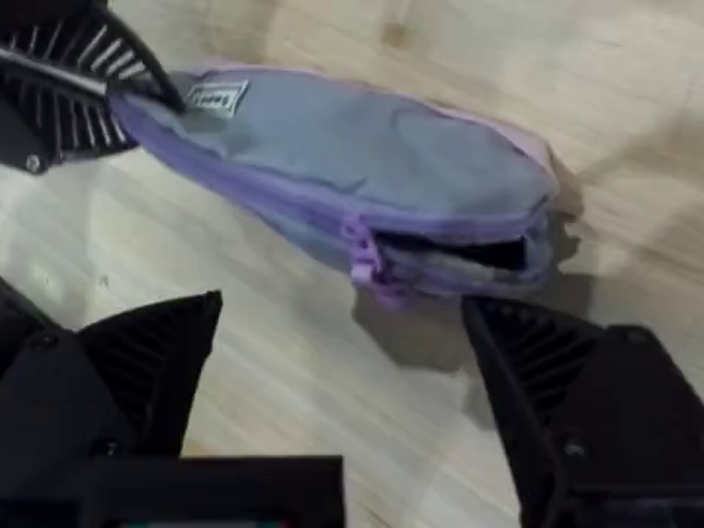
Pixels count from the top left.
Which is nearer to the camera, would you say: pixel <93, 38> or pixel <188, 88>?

pixel <93, 38>

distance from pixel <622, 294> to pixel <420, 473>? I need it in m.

0.147 m

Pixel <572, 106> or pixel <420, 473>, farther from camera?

pixel <420, 473>

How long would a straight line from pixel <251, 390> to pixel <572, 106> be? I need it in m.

0.252 m

